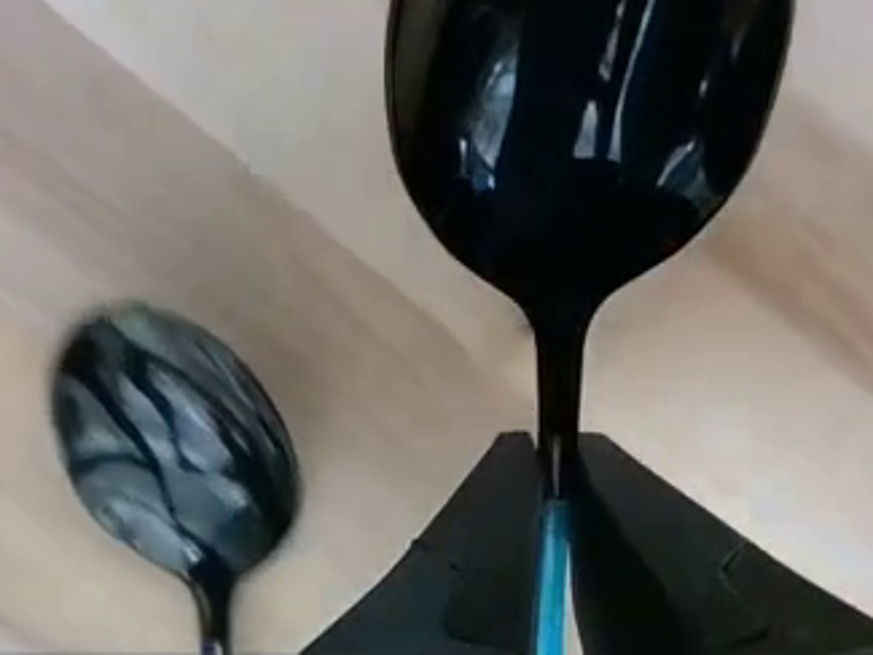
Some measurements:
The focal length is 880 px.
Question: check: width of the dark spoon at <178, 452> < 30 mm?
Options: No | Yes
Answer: No

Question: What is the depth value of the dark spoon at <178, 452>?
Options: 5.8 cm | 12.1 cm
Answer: 12.1 cm

